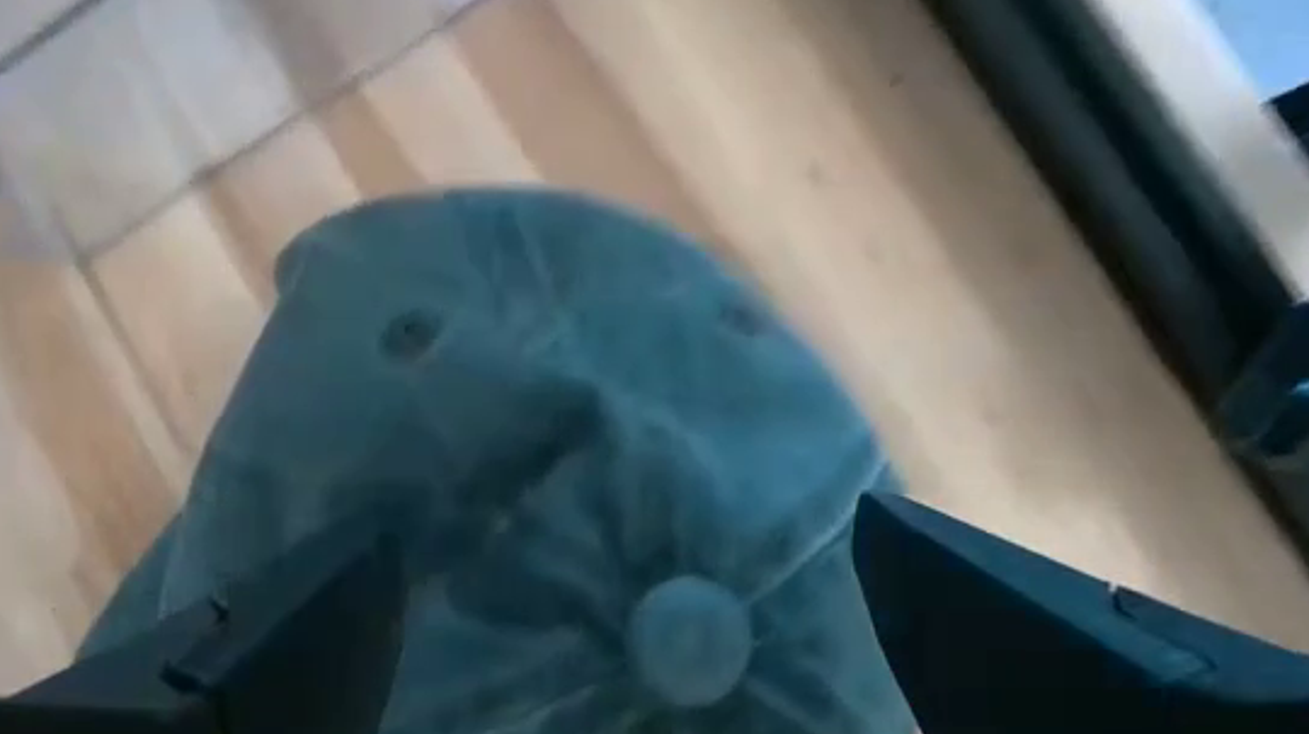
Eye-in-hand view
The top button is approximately 0.018 m in width.
